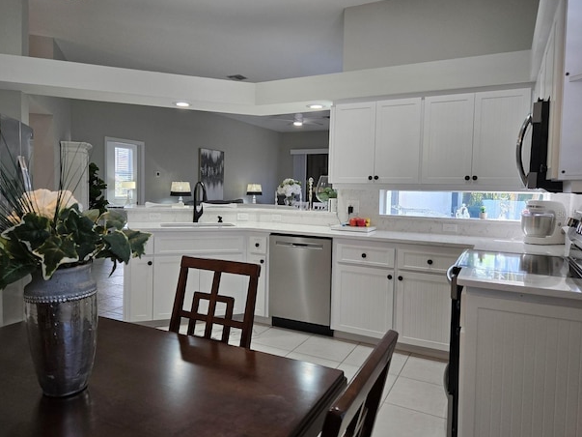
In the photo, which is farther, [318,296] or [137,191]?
[137,191]

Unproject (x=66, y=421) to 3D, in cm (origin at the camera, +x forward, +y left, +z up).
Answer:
(93, 52, -47)

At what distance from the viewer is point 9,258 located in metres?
0.92

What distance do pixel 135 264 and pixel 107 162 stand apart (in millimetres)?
3975

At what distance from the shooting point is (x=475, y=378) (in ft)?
5.74

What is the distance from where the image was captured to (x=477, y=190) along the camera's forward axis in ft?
10.7

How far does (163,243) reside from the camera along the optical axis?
3.62 m

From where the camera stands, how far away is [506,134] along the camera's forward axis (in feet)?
10.2

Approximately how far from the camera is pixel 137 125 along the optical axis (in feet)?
24.2

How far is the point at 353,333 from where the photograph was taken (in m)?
3.42

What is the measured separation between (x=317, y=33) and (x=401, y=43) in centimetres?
116

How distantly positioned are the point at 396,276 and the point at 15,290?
10.6 feet

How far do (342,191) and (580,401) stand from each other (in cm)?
271

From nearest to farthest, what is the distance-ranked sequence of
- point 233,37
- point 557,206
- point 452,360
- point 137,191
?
point 452,360, point 557,206, point 233,37, point 137,191

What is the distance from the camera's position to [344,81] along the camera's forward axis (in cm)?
366

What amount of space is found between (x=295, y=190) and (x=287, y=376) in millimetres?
4917

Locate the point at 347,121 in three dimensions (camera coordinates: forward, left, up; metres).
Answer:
(3.69, -0.52, 0.89)

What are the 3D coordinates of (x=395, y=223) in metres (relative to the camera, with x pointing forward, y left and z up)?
(3.83, -0.99, -0.05)

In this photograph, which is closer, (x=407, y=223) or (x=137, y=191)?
(x=407, y=223)

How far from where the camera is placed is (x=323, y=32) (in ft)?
15.0

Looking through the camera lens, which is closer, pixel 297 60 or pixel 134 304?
pixel 134 304

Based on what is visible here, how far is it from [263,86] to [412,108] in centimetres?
147

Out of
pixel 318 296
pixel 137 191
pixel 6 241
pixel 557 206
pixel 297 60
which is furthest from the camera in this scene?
pixel 137 191
